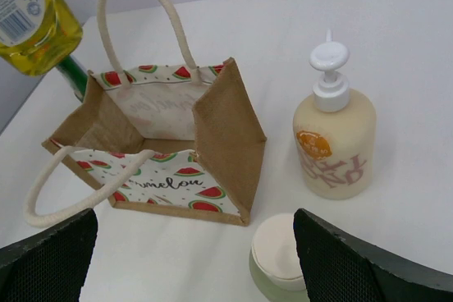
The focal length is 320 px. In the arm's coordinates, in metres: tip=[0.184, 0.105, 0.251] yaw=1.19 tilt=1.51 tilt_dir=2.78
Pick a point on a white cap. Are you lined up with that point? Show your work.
White cap: at (330, 55)
Where the gripper would land, going straight down: (253, 285)
Error right in the picture ≈ 0.092 m
Error up in the picture ≈ 0.148 m
Picture right, in the arm's axes = (cos(yaw), sin(yaw)) = (cos(1.19), sin(1.19)) = (0.372, 0.928)
Picture up, in the arm's axes = (-sin(yaw), cos(yaw)) = (-0.928, 0.372)
Move = error right × picture right + error up × picture up = 0.092 × (0.372, 0.928) + 0.148 × (-0.928, 0.372) = (-0.103, 0.140) m
Target = tip + move = (0.184, 0.105) + (-0.103, 0.140) = (0.081, 0.245) m
Length of the move = √((-0.103)² + 0.140²) = 0.174 m
Lined up (within 0.02 m)? 0.174 ≥ 0.02, so no
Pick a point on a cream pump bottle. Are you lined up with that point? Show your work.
Cream pump bottle: at (336, 121)
Where the gripper would land, going straight down: (253, 285)
Error right in the picture ≈ 0.090 m
Error up in the picture ≈ 0.132 m
Picture right, in the arm's axes = (cos(yaw), sin(yaw)) = (cos(1.19), sin(1.19)) = (0.372, 0.928)
Picture up, in the arm's axes = (-sin(yaw), cos(yaw)) = (-0.928, 0.372)
Move = error right × picture right + error up × picture up = 0.090 × (0.372, 0.928) + 0.132 × (-0.928, 0.372) = (-0.089, 0.133) m
Target = tip + move = (0.184, 0.105) + (-0.089, 0.133) = (0.095, 0.238) m
Length of the move = √((-0.089)² + 0.133²) = 0.160 m
Lined up (within 0.02 m)? 0.160 ≥ 0.02, so no
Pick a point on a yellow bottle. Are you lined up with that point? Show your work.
Yellow bottle: at (13, 10)
Where the gripper would land, going straight down: (253, 285)
Error right in the picture ≈ -0.171 m
Error up in the picture ≈ 0.229 m
Picture right, in the arm's axes = (cos(yaw), sin(yaw)) = (cos(1.19), sin(1.19)) = (0.372, 0.928)
Picture up, in the arm's axes = (-sin(yaw), cos(yaw)) = (-0.928, 0.372)
Move = error right × picture right + error up × picture up = -0.171 × (0.372, 0.928) + 0.229 × (-0.928, 0.372) = (-0.276, -0.074) m
Target = tip + move = (0.184, 0.105) + (-0.276, -0.074) = (-0.092, 0.031) m
Length of the move = √((-0.276)² + (-0.074)²) = 0.286 m
Lined up (within 0.02 m)? 0.286 ≥ 0.02, so no
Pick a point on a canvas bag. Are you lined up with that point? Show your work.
Canvas bag: at (166, 139)
Where the gripper would land, going straight down: (253, 285)
Error right in the picture ≈ -0.142 m
Error up in the picture ≈ 0.276 m
Picture right, in the arm's axes = (cos(yaw), sin(yaw)) = (cos(1.19), sin(1.19)) = (0.372, 0.928)
Picture up, in the arm's axes = (-sin(yaw), cos(yaw)) = (-0.928, 0.372)
Move = error right × picture right + error up × picture up = -0.142 × (0.372, 0.928) + 0.276 × (-0.928, 0.372) = (-0.309, -0.029) m
Target = tip + move = (0.184, 0.105) + (-0.309, -0.029) = (-0.125, 0.076) m
Length of the move = √((-0.309)² + (-0.029)²) = 0.310 m
Lined up (within 0.02 m)? 0.310 ≥ 0.02, so no
